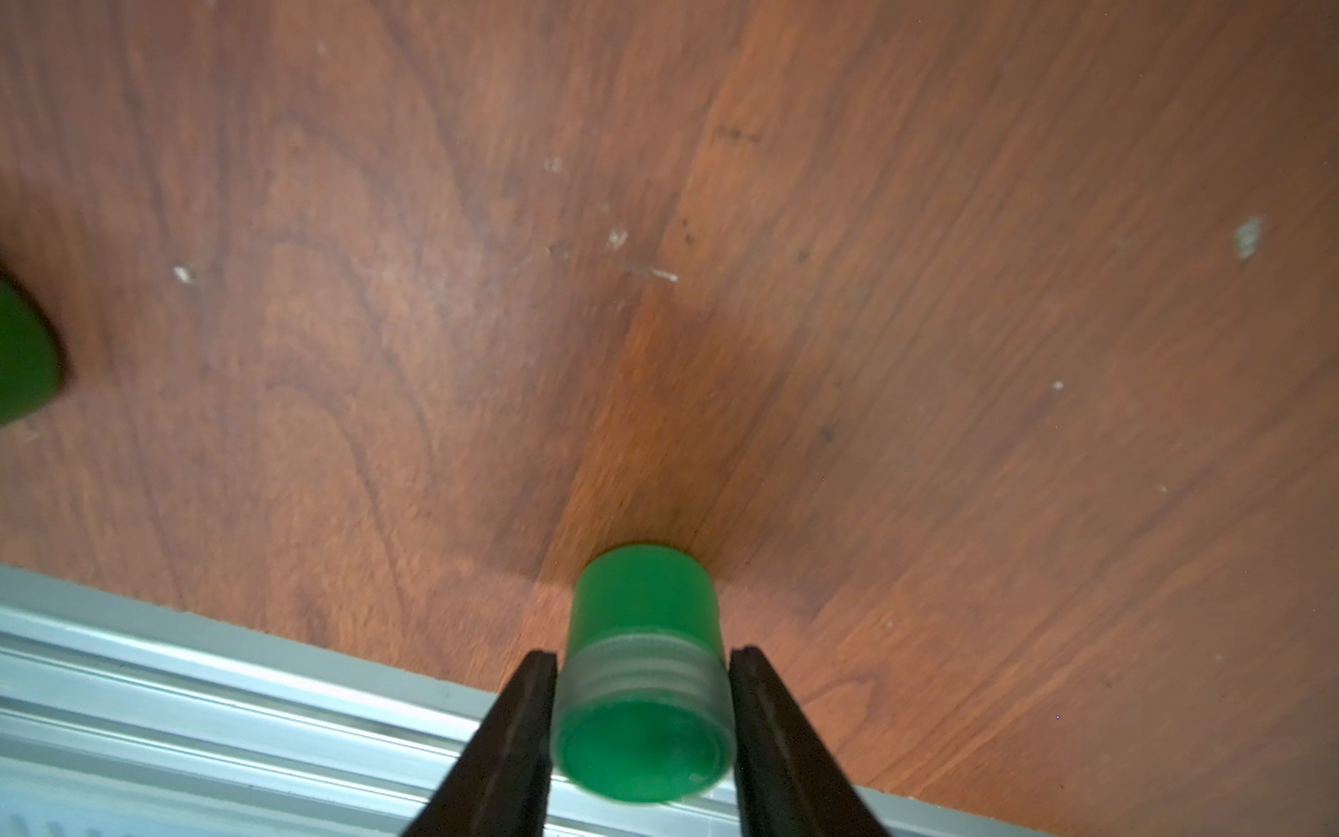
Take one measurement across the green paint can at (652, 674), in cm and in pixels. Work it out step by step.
True size ≈ 3.1 cm
Edge pixels: (560, 674), (726, 674)
Apparent size = 726 - 560 = 166 px
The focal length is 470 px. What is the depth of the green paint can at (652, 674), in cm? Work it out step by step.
Distance from the camera = focal length * true size / apparent size = 470 * 3.1 / 166 = 8.8 cm
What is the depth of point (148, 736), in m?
0.14
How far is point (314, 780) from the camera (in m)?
0.15
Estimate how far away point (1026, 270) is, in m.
0.08
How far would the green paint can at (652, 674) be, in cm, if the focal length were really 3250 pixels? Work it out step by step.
Distance from the camera = focal length * true size / apparent size = 3250 * 3.1 / 166 = 60.7 cm
